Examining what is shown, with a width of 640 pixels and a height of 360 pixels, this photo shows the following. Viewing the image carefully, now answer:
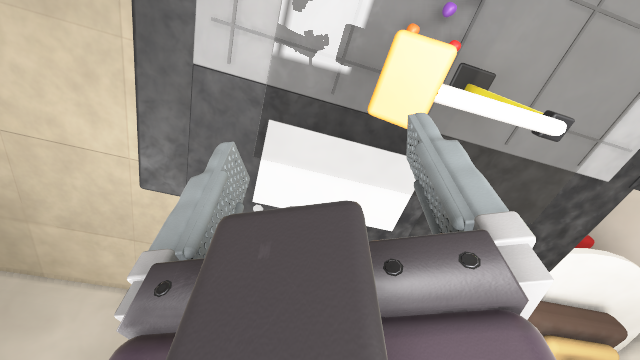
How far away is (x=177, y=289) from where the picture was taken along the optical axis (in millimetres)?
73

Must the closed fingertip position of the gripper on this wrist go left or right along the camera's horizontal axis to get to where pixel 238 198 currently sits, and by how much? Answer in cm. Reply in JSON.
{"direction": "left", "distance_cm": 4.5}

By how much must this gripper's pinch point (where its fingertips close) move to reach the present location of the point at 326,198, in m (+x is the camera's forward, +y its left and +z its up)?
(0.561, -0.016, -0.066)

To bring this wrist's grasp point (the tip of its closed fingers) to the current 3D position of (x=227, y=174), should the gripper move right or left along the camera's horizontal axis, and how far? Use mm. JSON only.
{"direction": "left", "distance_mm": 46}

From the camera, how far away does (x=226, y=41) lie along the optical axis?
20.98 inches

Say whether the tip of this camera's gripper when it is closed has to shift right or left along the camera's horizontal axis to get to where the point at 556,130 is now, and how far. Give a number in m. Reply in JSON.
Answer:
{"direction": "right", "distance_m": 0.315}

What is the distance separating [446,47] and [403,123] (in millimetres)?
90

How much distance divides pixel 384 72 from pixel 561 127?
258 mm

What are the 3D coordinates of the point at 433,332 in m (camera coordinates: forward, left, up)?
(0.054, -0.022, -0.030)

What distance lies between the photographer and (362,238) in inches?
1.93

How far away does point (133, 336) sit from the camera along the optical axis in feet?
0.22

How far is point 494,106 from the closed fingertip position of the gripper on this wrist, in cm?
28.6

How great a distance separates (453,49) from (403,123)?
9.1cm

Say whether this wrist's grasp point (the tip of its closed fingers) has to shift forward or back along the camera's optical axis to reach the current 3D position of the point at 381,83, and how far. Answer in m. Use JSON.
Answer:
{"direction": "forward", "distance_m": 0.167}

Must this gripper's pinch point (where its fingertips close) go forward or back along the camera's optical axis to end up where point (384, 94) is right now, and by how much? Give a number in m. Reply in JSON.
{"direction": "forward", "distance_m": 0.170}

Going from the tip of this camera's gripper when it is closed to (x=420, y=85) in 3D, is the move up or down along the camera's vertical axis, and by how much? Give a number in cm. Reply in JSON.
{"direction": "up", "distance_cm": 9.0}

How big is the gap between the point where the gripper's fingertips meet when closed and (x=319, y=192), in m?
0.55

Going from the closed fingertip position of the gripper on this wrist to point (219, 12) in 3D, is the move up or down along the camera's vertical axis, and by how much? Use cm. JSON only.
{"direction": "up", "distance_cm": 29.3}

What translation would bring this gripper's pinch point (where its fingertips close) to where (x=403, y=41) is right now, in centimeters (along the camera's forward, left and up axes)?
(14.3, -9.0, 13.4)

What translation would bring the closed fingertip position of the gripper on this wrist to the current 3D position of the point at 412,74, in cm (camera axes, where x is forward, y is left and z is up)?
(15.2, -10.3, 10.2)
